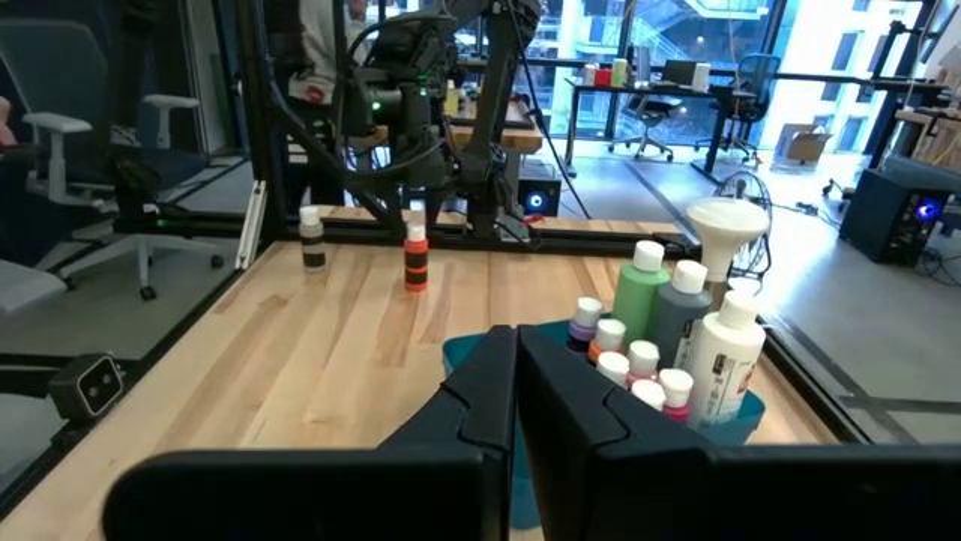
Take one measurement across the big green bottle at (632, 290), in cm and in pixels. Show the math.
Physical size ≈ 3.8 cm
Endpoints: (617, 285), (654, 299)
Apparent size = √((654 − 617)² + (299 − 285)²) = 40 px
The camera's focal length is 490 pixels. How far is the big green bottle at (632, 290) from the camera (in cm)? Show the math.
Distance from the camera = focal length × physical size / apparent size = 490 × 3.8 / 40 = 46.5 cm
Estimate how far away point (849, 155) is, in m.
4.265
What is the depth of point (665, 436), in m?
0.060
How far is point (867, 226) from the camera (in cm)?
286.1
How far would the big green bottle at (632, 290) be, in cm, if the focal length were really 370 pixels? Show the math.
Distance from the camera = focal length × physical size / apparent size = 370 × 3.8 / 40 = 35.1 cm
